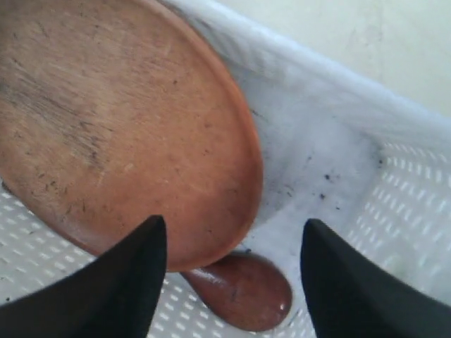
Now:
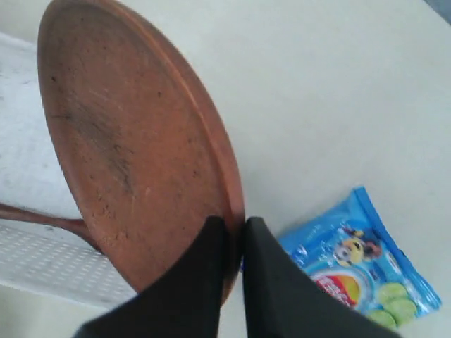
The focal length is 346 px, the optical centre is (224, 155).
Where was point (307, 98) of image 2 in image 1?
out of view
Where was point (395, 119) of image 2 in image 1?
out of view
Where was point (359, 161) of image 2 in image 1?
out of view
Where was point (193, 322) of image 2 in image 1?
on the gripper
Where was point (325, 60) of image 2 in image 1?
out of view
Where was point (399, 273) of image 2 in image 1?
out of view
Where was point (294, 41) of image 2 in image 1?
out of view
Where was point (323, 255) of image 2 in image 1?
out of view
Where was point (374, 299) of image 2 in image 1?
out of view
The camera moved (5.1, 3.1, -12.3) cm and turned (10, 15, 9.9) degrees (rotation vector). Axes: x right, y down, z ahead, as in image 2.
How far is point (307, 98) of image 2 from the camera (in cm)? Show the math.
Same point in image 1: out of view, so can't triangulate
Depth by eye ≈ 32.3 cm
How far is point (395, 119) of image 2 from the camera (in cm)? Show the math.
Same point in image 1: out of view, so can't triangulate
Depth by eye ≈ 32.8 cm
